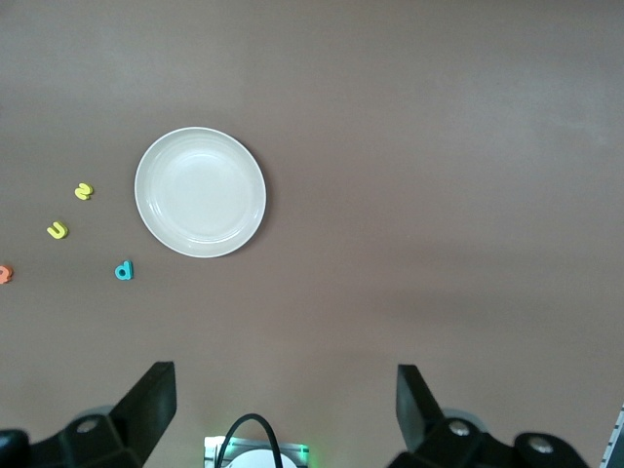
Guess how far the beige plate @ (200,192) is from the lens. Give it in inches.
23.3 inches

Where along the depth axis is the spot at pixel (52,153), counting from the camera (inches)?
22.8 inches

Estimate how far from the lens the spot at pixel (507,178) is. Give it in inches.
23.4 inches

